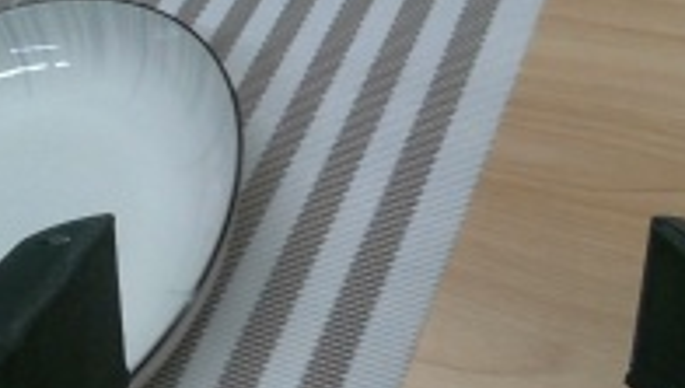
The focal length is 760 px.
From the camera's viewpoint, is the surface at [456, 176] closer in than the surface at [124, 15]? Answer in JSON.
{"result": true}
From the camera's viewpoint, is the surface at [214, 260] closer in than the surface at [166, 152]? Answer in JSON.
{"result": true}
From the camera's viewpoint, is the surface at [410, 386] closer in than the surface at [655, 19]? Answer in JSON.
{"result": true}
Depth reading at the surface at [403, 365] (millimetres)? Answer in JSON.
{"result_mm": 199}
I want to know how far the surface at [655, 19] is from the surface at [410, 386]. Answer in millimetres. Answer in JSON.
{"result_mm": 142}
